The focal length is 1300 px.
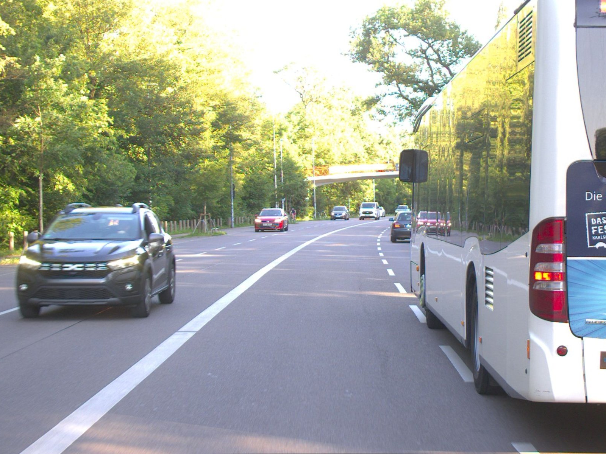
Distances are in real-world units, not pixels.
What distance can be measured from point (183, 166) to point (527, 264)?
6241cm

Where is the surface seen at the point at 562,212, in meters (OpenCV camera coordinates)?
(1.35, -0.07, 6.72)

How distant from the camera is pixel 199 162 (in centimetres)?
6927

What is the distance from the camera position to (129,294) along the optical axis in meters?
17.9

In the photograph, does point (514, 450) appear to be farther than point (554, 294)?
Yes

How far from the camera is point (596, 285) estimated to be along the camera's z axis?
6.57 m

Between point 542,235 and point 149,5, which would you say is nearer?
point 542,235

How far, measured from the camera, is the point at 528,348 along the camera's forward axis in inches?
317

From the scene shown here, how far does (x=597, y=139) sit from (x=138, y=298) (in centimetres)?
1208

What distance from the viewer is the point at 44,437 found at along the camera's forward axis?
899 cm

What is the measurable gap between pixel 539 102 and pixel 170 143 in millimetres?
60369

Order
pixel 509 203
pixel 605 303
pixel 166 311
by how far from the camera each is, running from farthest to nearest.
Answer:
pixel 166 311 > pixel 509 203 > pixel 605 303

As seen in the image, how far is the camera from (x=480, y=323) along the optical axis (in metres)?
10.8

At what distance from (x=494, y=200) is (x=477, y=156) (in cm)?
152

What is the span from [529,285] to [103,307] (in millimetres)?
10777

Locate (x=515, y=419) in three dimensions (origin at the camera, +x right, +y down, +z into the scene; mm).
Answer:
(1585, 1432, 9683)

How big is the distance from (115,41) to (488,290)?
185 feet

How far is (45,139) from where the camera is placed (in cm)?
4692

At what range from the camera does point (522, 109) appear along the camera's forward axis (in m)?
8.47

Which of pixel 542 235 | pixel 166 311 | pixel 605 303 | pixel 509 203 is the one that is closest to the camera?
pixel 605 303

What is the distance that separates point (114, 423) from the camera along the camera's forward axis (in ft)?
31.2

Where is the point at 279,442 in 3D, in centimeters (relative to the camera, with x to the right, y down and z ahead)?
(-16, 146, 885)

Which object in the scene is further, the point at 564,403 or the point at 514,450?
the point at 514,450
